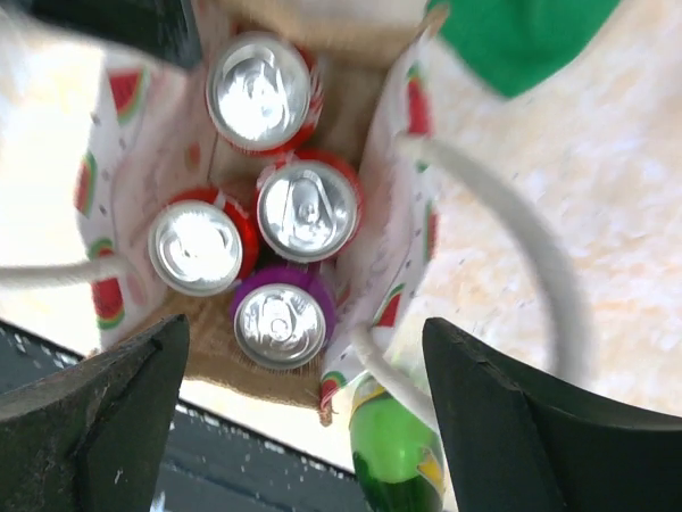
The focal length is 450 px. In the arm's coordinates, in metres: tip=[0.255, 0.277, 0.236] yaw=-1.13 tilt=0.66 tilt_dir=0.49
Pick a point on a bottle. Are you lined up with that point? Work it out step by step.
Bottle: pixel (398, 455)
Going straight down, the gripper lands at: (315, 259)
Error right in the picture ≈ 0.057 m
Error up in the picture ≈ -0.135 m
Picture right, in the arm's axes = (cos(yaw), sin(yaw)) = (cos(-1.13), sin(-1.13)) = (0.427, -0.904)
Picture up, in the arm's axes = (-sin(yaw), cos(yaw)) = (0.904, 0.427)
Move = error right × picture right + error up × picture up = 0.057 × (0.427, -0.904) + (-0.135) × (0.904, 0.427) = (-0.098, -0.109) m
Target = tip + move = (0.255, 0.277) + (-0.098, -0.109) = (0.157, 0.168) m
Distance to move = √((-0.098)² + (-0.109)²) = 0.147 m
Lined up (within 0.02 m)? 0.147 ≥ 0.02, so no
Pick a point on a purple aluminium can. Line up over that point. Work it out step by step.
Purple aluminium can: pixel (284, 305)
Going straight down, the gripper lands at: (315, 259)
Error right in the picture ≈ -0.018 m
Error up in the picture ≈ -0.028 m
Picture right, in the arm's axes = (cos(yaw), sin(yaw)) = (cos(-1.13), sin(-1.13)) = (0.427, -0.904)
Picture up, in the arm's axes = (-sin(yaw), cos(yaw)) = (0.904, 0.427)
Move = error right × picture right + error up × picture up = -0.018 × (0.427, -0.904) + (-0.028) × (0.904, 0.427) = (-0.033, 0.004) m
Target = tip + move = (0.255, 0.277) + (-0.033, 0.004) = (0.222, 0.281) m
Distance to move = √((-0.033)² + 0.004²) = 0.033 m
Lined up before moving (within 0.02 m)? 0.033 ≥ 0.02, so no
